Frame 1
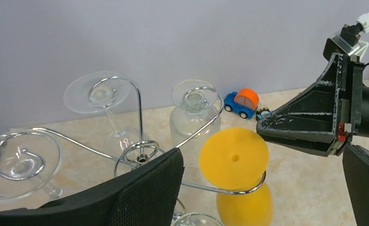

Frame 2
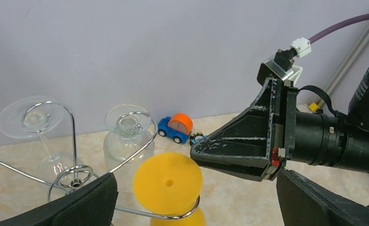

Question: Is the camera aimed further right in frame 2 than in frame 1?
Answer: yes

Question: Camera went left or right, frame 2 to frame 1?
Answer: left

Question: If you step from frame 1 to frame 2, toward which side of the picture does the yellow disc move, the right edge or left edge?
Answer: left edge

